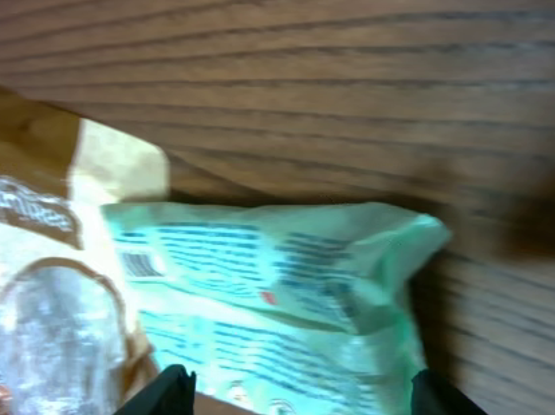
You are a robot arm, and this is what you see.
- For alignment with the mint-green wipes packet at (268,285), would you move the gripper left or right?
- Left
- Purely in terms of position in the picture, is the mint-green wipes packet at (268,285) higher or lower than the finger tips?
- Higher
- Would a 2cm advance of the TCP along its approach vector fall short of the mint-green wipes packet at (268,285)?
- Yes
